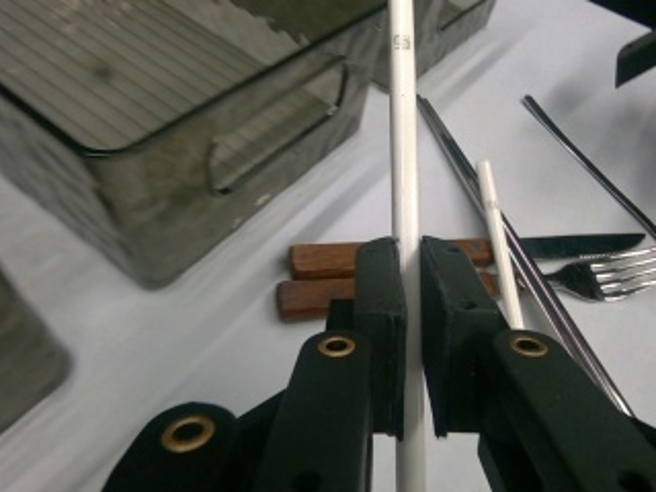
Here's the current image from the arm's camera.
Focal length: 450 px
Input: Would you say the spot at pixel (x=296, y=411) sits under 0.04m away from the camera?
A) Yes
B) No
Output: B
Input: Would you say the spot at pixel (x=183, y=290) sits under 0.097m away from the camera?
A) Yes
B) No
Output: B
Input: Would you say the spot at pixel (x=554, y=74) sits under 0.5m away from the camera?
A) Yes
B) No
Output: A
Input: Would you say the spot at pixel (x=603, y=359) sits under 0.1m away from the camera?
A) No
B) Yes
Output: A
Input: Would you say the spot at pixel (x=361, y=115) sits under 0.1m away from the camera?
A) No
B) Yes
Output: A
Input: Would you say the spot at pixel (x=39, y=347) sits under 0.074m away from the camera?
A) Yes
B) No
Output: B
